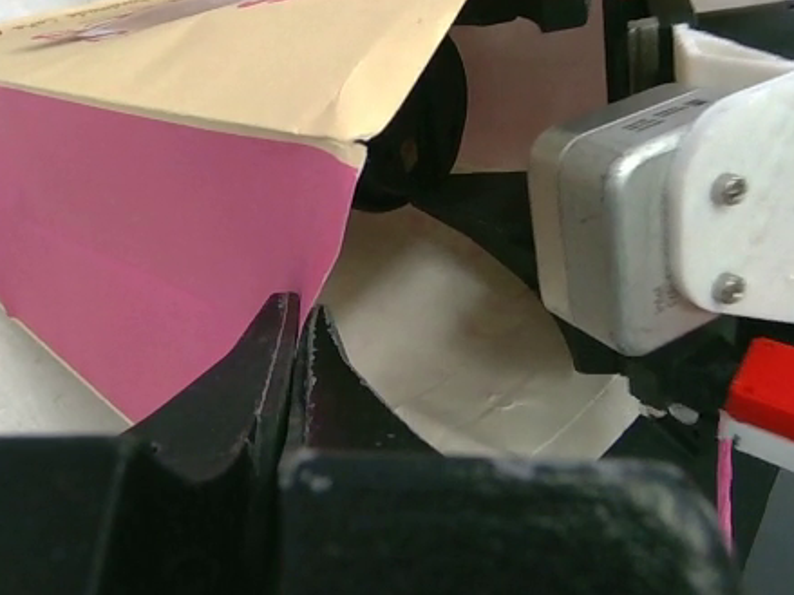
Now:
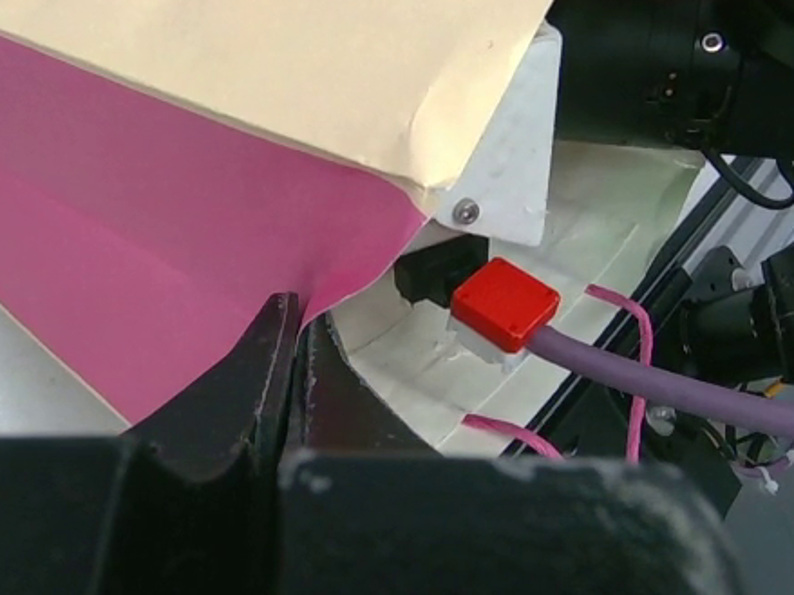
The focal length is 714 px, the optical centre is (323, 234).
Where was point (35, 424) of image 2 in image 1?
hidden
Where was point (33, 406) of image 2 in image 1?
hidden
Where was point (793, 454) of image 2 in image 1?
out of view
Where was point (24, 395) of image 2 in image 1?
hidden
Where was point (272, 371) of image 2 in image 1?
on the gripper
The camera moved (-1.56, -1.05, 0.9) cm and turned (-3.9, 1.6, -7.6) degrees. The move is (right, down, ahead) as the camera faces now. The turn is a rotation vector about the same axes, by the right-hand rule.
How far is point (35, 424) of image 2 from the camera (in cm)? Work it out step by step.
In image 1: hidden, so can't triangulate
Depth by eye ~ 30.3 cm
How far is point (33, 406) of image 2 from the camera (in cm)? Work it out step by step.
In image 1: hidden, so can't triangulate
Depth by eye ~ 30.5 cm
